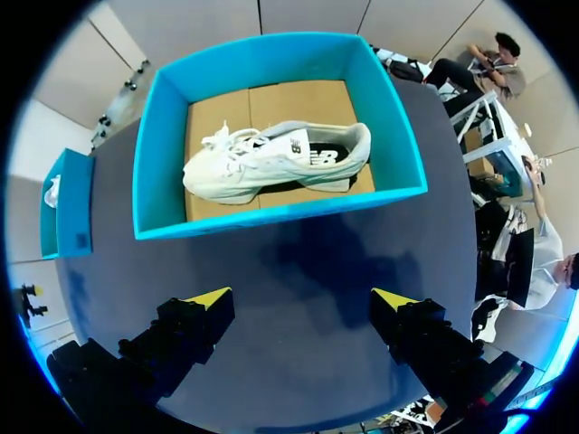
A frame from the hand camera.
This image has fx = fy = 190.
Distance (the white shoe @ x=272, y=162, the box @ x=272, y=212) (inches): 3
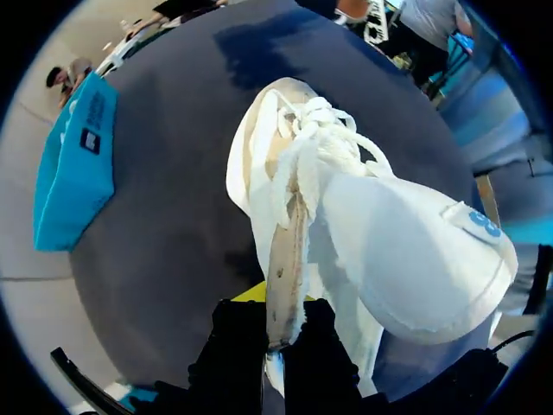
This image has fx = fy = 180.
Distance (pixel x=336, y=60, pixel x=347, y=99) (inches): 5
